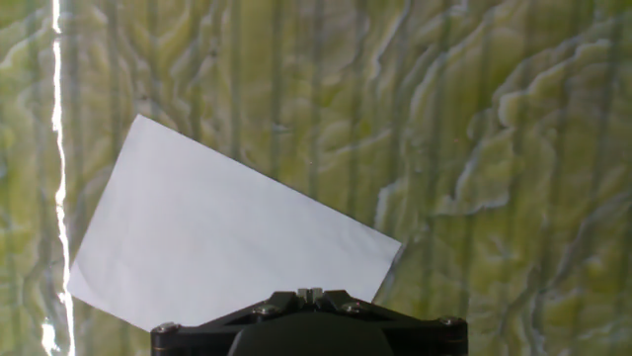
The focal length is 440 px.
the point at 427,260–the point at 483,198 distance (centimeters): 9
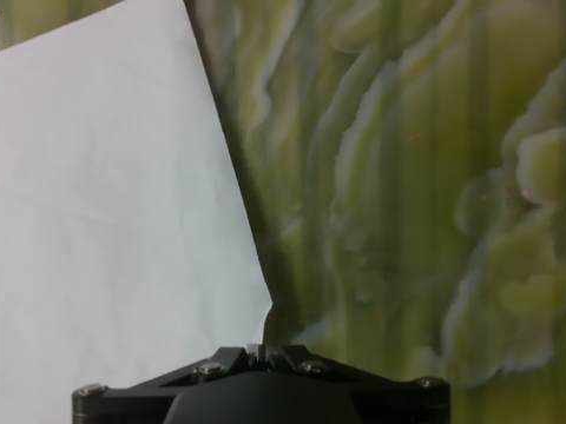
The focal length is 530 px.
the point at 76,342–the point at 165,136 distance (centimeters): 13
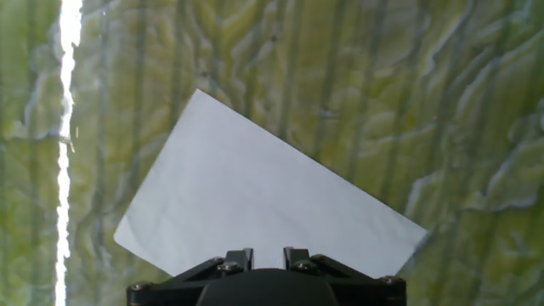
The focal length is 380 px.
the point at 524,264–the point at 133,235 distance (centimeters): 44
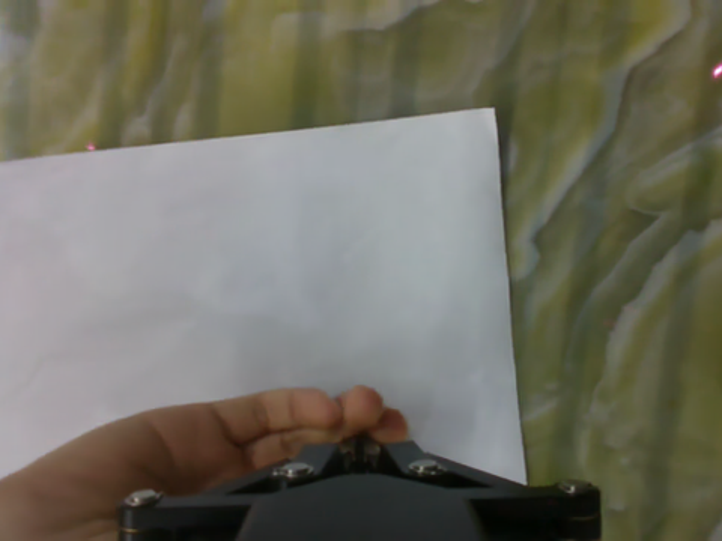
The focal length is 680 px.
the point at 626,173–the point at 337,161 distance (centimeters): 11
